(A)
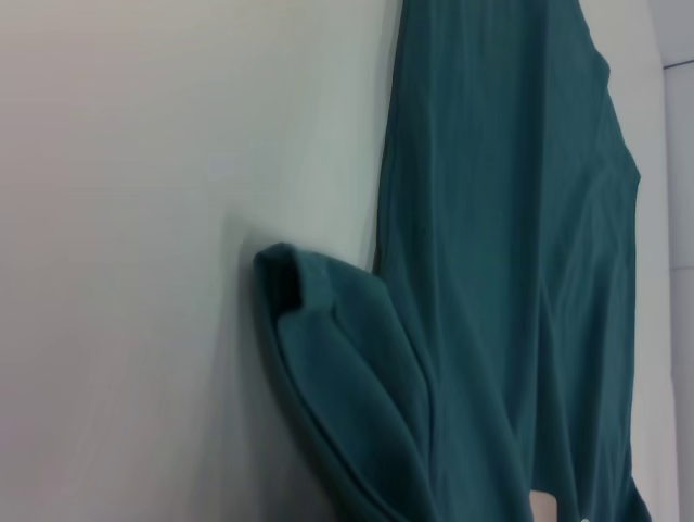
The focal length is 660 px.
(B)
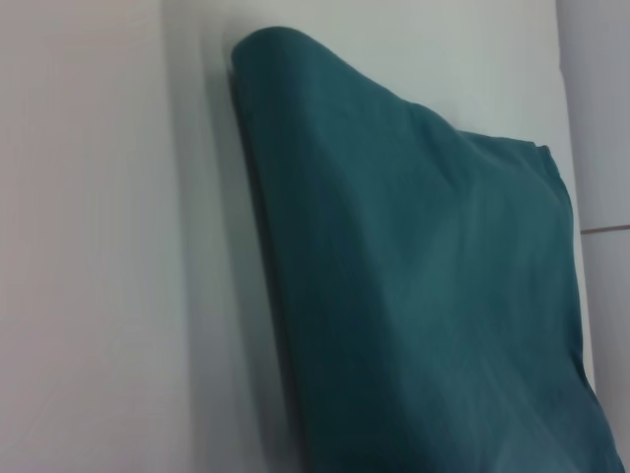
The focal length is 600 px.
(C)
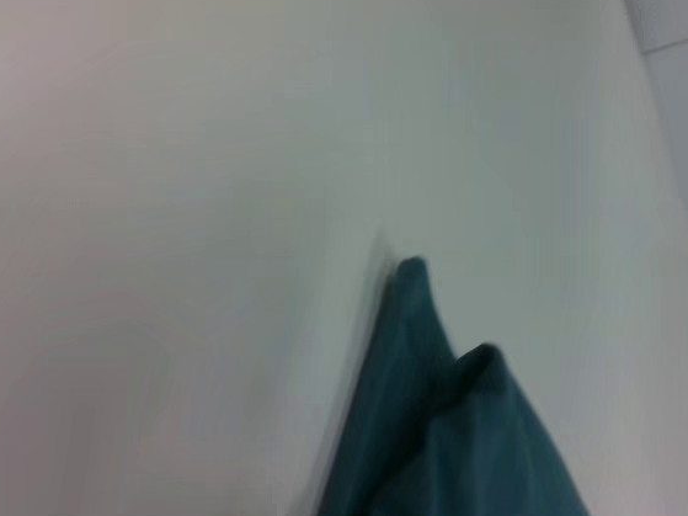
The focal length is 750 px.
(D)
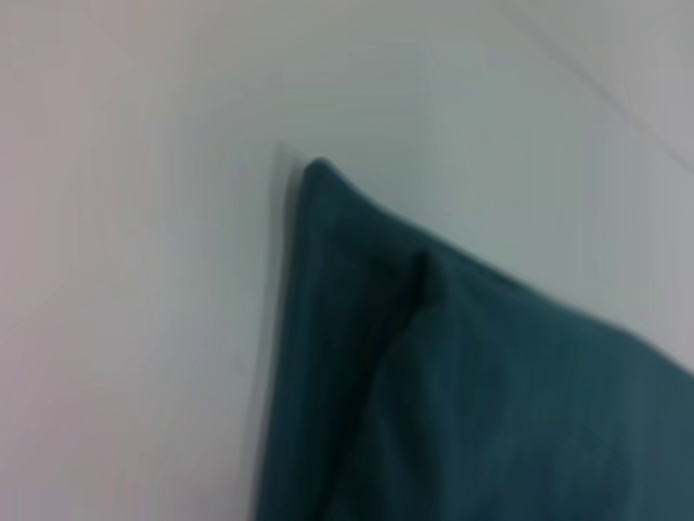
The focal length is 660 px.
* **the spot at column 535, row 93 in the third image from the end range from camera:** 0.602 metres
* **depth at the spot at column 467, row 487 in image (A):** 0.288 metres
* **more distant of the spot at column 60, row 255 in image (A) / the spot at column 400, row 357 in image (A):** the spot at column 400, row 357 in image (A)
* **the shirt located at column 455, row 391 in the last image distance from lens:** 0.208 metres
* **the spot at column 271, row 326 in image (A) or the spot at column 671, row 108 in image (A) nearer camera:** the spot at column 271, row 326 in image (A)
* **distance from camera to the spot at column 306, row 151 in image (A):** 0.216 metres
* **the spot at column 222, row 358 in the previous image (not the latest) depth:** 0.182 metres
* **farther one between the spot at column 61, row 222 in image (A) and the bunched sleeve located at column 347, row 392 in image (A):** the bunched sleeve located at column 347, row 392 in image (A)
